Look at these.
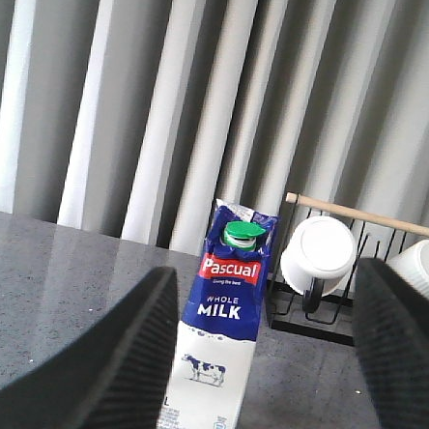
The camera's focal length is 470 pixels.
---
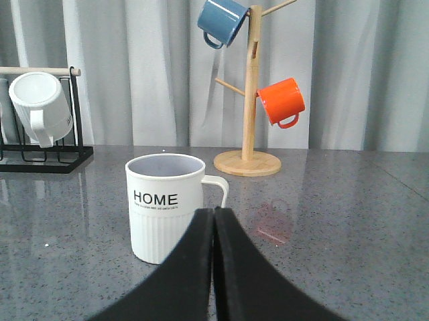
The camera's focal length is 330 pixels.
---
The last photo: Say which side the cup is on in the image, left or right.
left
